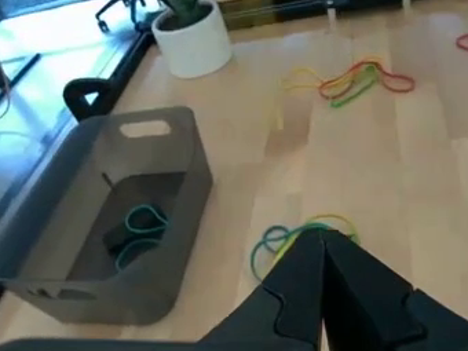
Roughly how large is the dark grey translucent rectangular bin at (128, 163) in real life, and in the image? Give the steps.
Physical size ~ 21.7 cm
Edge pixels: (58, 318), (182, 108)
Apparent size = sqrt((182 - 58)**2 + (318 - 108)**2) = 244 px
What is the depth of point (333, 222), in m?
0.40
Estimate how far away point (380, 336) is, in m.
0.06
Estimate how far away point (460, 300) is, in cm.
31.9
